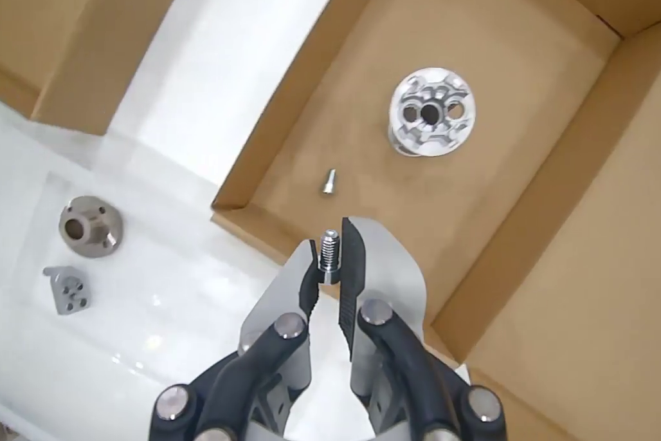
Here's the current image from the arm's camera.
In pixel coordinates, is x of the small threaded bolt seen at (328,257) minus x of the round finned metal hub negative or positive?

negative

Suppose we store range-from-camera for the round flanged collar and the small threaded bolt seen at (328,257). Which gets the maximum of the two ranges, the small threaded bolt seen at (328,257) or the round flanged collar?

the round flanged collar

If the arm must grab whichever item is horizontally nearer the right edge of the image, which does it take, the round finned metal hub or the small threaded bolt seen at (328,257)?

the round finned metal hub

Ranking the objects by how close they appear to the image's bottom edge, closest first, does the small threaded bolt seen at (328,257) rank above the round finned metal hub?

yes

Pushing the round flanged collar from its left side in the image, would it travel toward the edge or the middle of the photo?

the middle

If the gripper always grabs whichever remaining object is closest to the camera, would it grab the round finned metal hub later than the small threaded bolt seen at (328,257)?

yes

